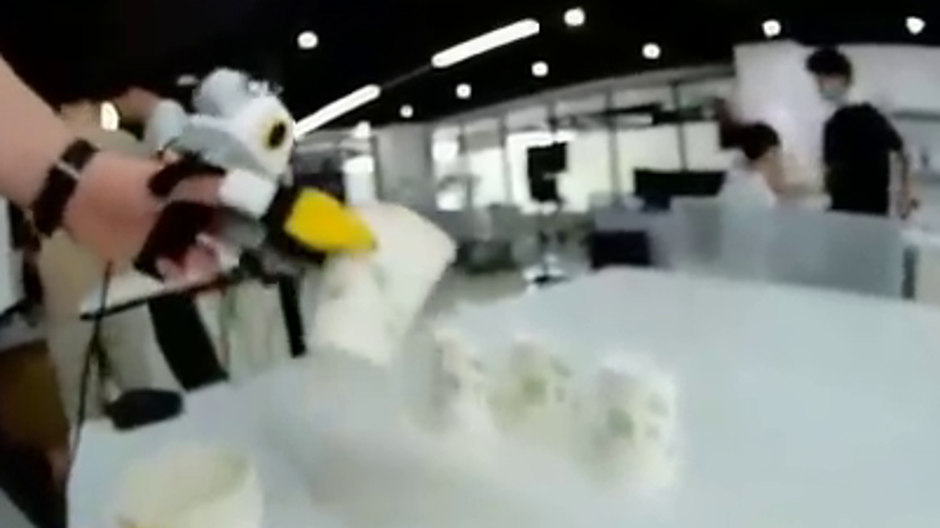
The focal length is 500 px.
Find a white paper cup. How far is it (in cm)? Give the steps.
Position in the image: (371, 294)
Edge pixels: (336, 347), (415, 214)
Apparent size = √((415 - 336)² + (347 - 214)²) = 155 px
Actual size ≈ 8.6 cm
Depth = focal length · actual size / apparent size = 500 · 8.6 / 155 = 27.7 cm
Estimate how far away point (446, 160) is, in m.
5.507
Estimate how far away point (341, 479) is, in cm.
37.2
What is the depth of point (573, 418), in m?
0.440
